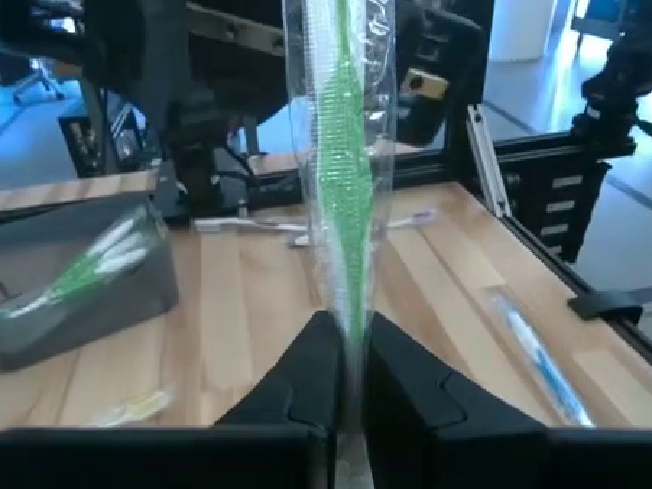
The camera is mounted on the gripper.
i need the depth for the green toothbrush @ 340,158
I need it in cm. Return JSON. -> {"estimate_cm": 9.7}
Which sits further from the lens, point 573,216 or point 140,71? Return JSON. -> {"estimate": "point 573,216"}
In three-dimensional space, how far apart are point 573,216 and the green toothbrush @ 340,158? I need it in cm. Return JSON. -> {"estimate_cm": 74.5}
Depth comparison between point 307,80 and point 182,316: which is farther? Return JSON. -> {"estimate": "point 182,316"}
